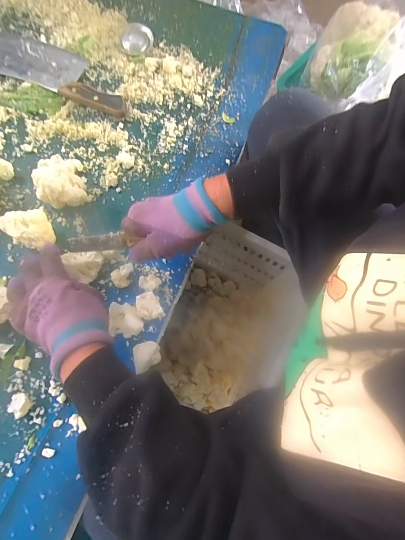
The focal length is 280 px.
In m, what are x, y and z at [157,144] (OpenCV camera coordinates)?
(-0.070, -0.196, 0.442)

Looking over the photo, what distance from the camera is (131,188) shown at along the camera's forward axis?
423 millimetres

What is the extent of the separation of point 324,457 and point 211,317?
48.2 cm

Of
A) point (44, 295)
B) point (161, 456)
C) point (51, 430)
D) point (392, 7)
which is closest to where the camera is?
point (161, 456)

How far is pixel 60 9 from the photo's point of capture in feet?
1.669

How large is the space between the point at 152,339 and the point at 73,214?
212 mm

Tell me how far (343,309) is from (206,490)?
17.4cm

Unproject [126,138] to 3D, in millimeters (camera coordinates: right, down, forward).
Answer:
(-118, -204, 442)

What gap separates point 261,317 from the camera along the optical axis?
67.6cm

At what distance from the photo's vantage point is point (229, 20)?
45.5cm

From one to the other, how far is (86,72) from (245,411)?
23.09 inches

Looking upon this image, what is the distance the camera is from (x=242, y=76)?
472mm

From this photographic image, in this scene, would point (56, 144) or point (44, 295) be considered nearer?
point (44, 295)

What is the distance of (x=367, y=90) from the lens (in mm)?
455

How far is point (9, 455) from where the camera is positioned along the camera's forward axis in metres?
0.319

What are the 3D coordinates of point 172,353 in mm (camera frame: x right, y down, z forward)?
(-72, 197, 673)

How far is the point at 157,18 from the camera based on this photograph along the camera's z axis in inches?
19.08

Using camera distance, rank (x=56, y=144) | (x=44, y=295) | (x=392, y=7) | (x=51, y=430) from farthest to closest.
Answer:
(x=392, y=7), (x=56, y=144), (x=51, y=430), (x=44, y=295)

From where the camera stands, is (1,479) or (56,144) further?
(56,144)

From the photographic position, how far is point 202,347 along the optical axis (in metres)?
0.644

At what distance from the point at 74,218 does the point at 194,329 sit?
374mm

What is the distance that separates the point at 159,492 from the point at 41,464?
0.197 meters

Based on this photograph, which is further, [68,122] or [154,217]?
[68,122]
